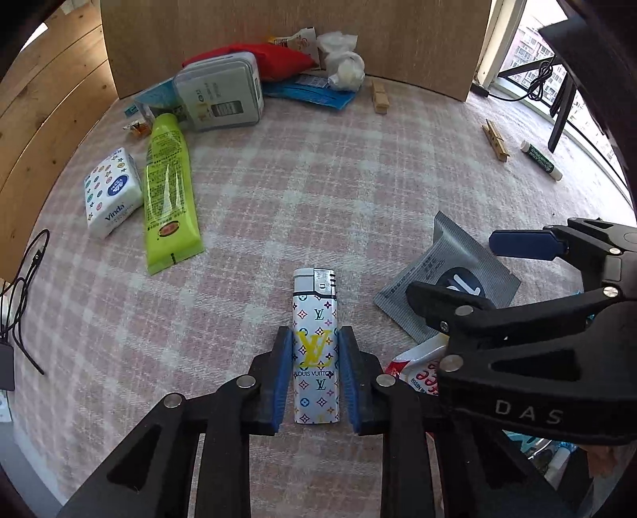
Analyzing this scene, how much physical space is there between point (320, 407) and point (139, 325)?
0.123 metres

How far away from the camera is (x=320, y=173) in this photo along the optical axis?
6.40 inches

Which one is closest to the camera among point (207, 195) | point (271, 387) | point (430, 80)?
point (271, 387)

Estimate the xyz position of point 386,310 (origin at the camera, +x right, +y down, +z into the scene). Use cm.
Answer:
(3.9, 2.2, 12.7)

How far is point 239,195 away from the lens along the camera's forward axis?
6.18 inches

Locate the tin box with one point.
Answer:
[221, 93]

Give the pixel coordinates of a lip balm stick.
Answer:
[541,159]

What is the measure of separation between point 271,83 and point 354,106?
3.64 inches

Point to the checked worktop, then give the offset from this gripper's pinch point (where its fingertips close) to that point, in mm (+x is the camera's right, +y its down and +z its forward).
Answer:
(318, 191), offset (3, -87, 27)

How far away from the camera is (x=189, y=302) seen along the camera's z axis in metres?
0.132

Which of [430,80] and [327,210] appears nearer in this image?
[327,210]

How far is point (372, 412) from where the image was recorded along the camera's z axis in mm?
62

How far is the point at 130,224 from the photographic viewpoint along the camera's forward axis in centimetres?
15.2

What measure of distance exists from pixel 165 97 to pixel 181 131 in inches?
1.64

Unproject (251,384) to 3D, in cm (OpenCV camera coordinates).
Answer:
(-2.1, 3.7, 7.2)

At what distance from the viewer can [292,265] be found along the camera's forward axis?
0.140m

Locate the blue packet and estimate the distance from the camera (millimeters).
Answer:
(314,93), 192 millimeters

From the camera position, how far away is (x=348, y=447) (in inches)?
4.16

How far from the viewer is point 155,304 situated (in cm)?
13.2

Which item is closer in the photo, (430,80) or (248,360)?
(248,360)

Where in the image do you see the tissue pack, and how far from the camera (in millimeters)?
(111, 191), 131 millimeters

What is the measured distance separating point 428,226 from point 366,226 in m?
0.043

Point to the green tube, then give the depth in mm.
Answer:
(169, 191), 150 mm
